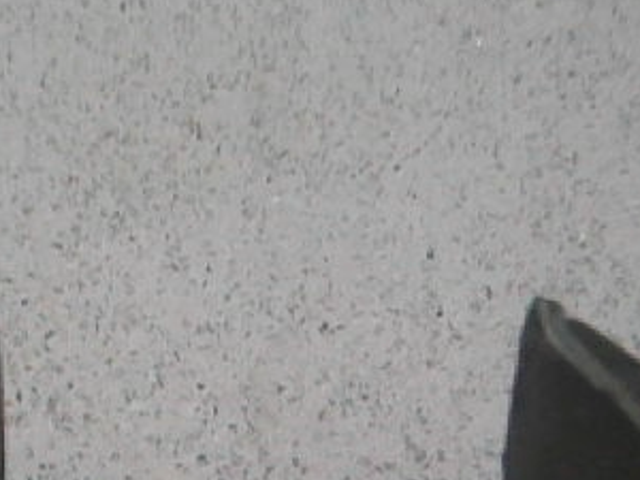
Is point (x=513, y=442) more remote from the camera than point (x=350, y=280)?
a. No
b. Yes
a

Point (x=124, y=58) is how far from the camera?
a. 56.9 cm
b. 92.0 cm
c. 35.2 cm
c

Would point (x=515, y=124) be more than 20 cm from the camera in this shot?
a. Yes
b. No
a

From the camera, how far is point (x=359, y=75)?
a. 73.6 cm
b. 35.4 cm
b

Range to point (x=269, y=272)?
a. 30.9 cm
b. 16.8 cm
c. 9.1 cm
a

What's the camera's distance to point (x=265, y=440)?
a. 43.4 cm
b. 18.2 cm
c. 28.1 cm
d. 11.7 cm
c

Not the pixel distance, the real one: how far is point (x=513, y=442) from point (x=350, y=280)?
a. 1.9 cm
b. 4.1 cm
c. 19.1 cm
d. 8.9 cm
c

